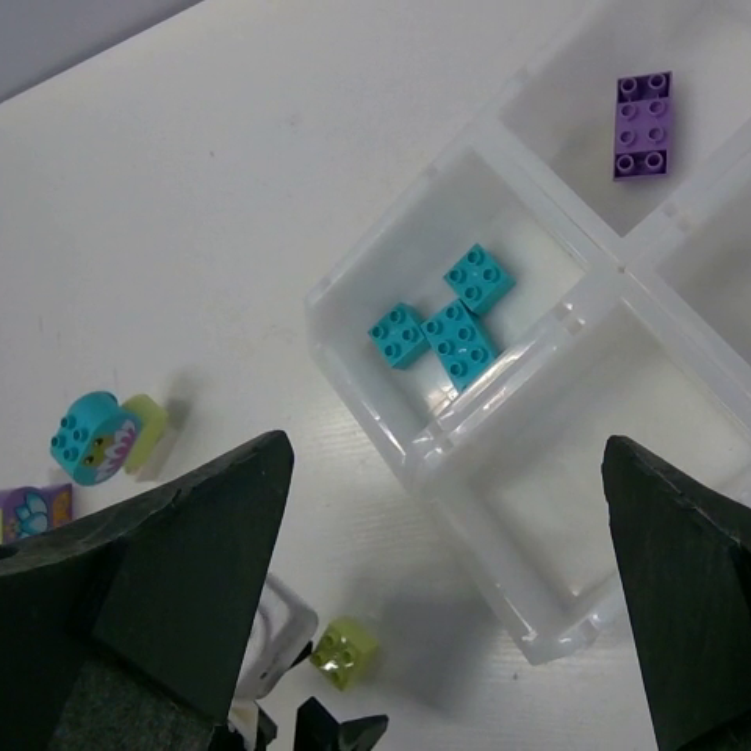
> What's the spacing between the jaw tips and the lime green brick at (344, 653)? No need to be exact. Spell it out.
Thirty centimetres.
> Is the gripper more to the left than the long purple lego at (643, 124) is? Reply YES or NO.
YES.
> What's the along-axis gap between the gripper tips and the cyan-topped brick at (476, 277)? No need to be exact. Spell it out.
Twenty-one centimetres.
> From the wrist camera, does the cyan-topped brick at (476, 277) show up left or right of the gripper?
Right.
